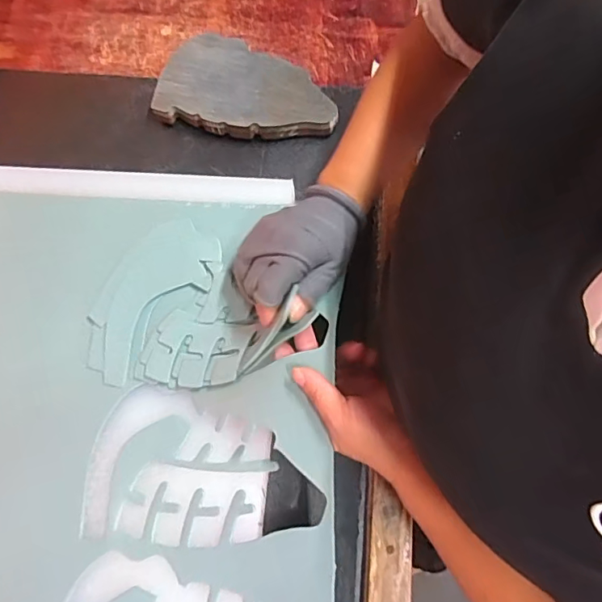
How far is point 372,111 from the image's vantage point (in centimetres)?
39.5

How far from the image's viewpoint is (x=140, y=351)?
1.473 ft

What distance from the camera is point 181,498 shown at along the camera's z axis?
411 mm

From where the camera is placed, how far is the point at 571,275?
0.653 feet

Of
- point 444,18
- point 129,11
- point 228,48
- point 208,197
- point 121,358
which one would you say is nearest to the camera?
point 444,18

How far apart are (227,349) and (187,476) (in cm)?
10.3

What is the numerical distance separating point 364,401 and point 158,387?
0.594 feet

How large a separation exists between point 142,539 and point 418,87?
41.3cm

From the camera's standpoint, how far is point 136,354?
1.472 ft

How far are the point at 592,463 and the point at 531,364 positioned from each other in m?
0.044

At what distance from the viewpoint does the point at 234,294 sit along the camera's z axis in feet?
1.485

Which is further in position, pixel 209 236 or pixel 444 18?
pixel 209 236

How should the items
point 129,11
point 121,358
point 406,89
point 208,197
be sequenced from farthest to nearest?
1. point 129,11
2. point 208,197
3. point 121,358
4. point 406,89

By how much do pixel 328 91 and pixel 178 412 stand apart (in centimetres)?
37.3

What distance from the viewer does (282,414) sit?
0.395 metres

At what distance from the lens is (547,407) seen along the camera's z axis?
8.02 inches

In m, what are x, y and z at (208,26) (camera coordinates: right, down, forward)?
(-0.112, -0.334, 0.595)

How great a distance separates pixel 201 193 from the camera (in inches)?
19.55

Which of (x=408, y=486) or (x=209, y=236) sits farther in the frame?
(x=209, y=236)

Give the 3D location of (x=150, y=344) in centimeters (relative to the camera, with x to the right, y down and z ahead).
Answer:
(-12.9, 3.7, 44.9)

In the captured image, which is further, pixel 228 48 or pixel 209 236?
pixel 228 48

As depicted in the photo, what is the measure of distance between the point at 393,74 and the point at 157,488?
14.93 inches

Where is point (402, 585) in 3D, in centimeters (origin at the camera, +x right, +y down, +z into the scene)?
(7.8, 21.6, 38.9)
